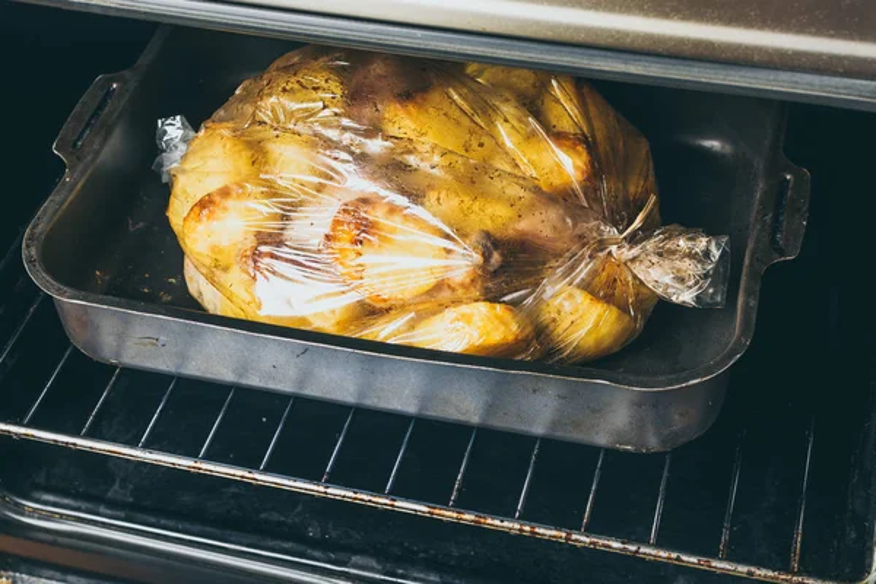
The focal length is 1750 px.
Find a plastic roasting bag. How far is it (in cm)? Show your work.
Position in the image: (432, 209)
Endpoints: (156, 165), (726, 253)
Apparent span = √((726 - 156)² + (253 - 165)²) = 577 px
True span ≈ 29.2 cm
Distance from the camera = focal length · true span / apparent span = 1750 · 29.2 / 577 = 88.6 cm
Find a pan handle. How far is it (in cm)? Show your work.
Position in the image: (789, 212)
Endpoints: (783, 260), (794, 165)
Apparent span = √((794 - 783)² + (260 - 165)²) = 96 px
True span ≈ 4.8 cm
Distance from the camera = focal length · true span / apparent span = 1750 · 4.8 / 96 = 87.5 cm
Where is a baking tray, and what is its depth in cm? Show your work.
Position in the image: (590, 402)
Endpoints: (29, 232), (754, 297)
Apparent span = √((754 - 29)² + (297 - 232)²) = 728 px
True span ≈ 37.7 cm
Distance from the camera = focal length · true span / apparent span = 1750 · 37.7 / 728 = 90.6 cm
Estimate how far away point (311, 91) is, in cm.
92.7
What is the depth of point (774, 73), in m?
0.734
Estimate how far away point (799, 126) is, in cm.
102.0
